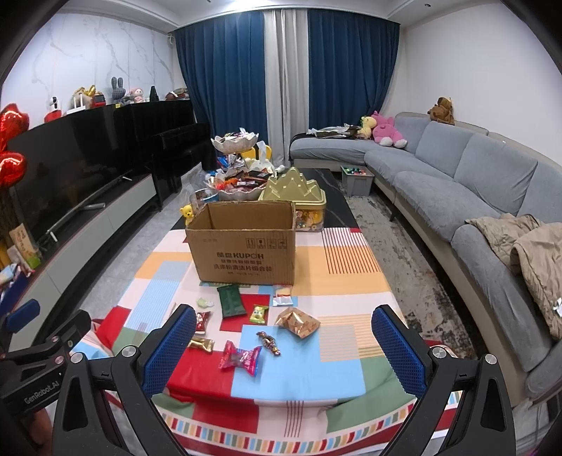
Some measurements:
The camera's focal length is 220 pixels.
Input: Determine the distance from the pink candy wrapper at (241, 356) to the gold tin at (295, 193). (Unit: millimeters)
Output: 477mm
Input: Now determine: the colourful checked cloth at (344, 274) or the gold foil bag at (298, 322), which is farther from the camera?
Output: the colourful checked cloth
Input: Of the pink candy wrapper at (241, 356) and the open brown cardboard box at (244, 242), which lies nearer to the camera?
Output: the pink candy wrapper
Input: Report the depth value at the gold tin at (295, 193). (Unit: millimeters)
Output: 643mm
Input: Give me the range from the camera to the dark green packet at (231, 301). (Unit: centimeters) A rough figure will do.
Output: 46cm
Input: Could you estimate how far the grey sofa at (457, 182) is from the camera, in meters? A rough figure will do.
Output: 1.19m
